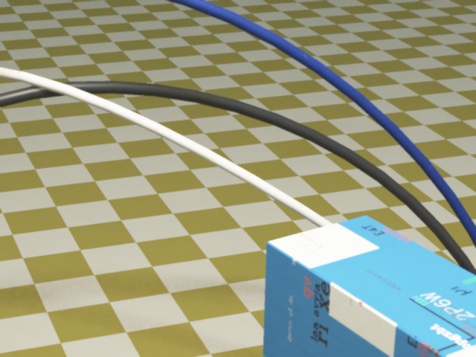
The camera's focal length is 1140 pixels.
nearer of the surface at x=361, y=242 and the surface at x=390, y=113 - the surface at x=361, y=242
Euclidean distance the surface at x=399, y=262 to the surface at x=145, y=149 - 70.8cm
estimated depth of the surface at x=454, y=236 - 103.2cm
